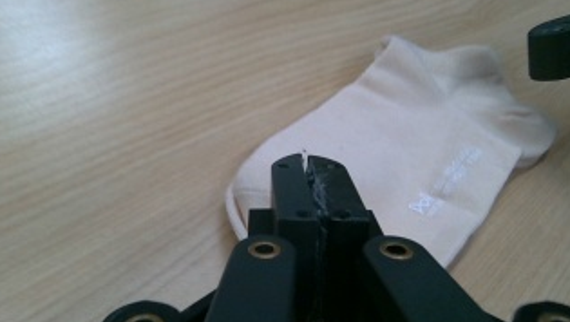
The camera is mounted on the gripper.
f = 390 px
[request] How far is the surface at (x=335, y=254) from where the picture was taken?
[reply] 3.0 inches
[request] Which is nearer in depth, the surface at (x=17, y=116) or the pale sock at pixel (x=415, y=156)?
[reply] The surface at (x=17, y=116)
[request] distance camera the surface at (x=377, y=87)
[reply] 7.8 inches
[request] Distance, the surface at (x=236, y=44) to the pale sock at pixel (x=415, y=156)?
[reply] 4.2 inches
[request] What's the camera's distance to the surface at (x=438, y=156)?
[reply] 7.1 inches
[request] In this photo, does the surface at (x=236, y=44) lie less than 20 inches from the point the shot was taken from? (yes/no)
[reply] Yes
[request] Depth to the surface at (x=151, y=194), please.
[reply] 5.4 inches
